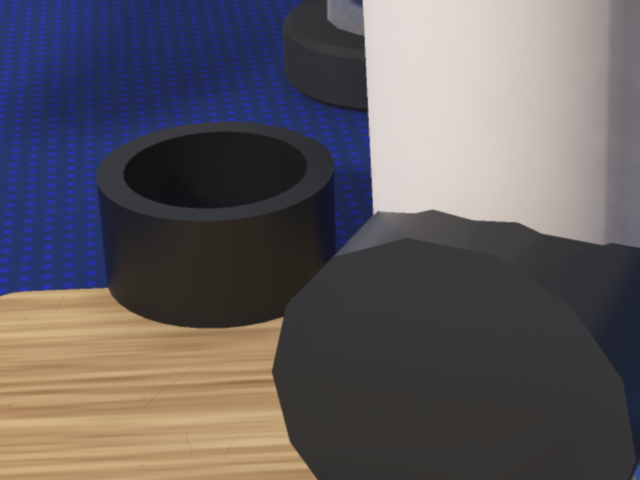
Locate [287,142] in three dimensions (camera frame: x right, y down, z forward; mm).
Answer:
(-14, -42, 659)

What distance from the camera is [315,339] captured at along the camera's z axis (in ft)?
1.093

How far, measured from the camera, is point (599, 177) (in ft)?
1.038

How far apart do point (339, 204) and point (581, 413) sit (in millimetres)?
411

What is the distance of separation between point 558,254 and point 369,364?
1.86 inches

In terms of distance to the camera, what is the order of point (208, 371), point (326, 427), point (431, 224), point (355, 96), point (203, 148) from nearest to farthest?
point (431, 224)
point (326, 427)
point (208, 371)
point (203, 148)
point (355, 96)

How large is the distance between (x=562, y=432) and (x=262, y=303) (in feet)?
1.011

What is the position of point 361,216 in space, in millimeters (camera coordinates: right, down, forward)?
(19, -11, 706)

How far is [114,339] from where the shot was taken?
2.002 ft

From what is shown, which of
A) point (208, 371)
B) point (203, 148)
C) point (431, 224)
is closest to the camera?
point (431, 224)

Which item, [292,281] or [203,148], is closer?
[292,281]

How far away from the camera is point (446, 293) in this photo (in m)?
0.313

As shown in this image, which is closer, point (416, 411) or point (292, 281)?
point (416, 411)

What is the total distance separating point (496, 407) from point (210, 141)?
37.1 cm

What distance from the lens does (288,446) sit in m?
0.542

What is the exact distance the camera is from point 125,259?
619 mm

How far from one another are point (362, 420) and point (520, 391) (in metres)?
0.039

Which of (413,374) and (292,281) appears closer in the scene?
(413,374)

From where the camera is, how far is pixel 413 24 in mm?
307

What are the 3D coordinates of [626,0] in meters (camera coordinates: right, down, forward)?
(0.060, -0.047, 0.304)

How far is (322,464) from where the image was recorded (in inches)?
13.69

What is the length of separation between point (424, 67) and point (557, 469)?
0.088 m

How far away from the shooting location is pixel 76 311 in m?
0.631
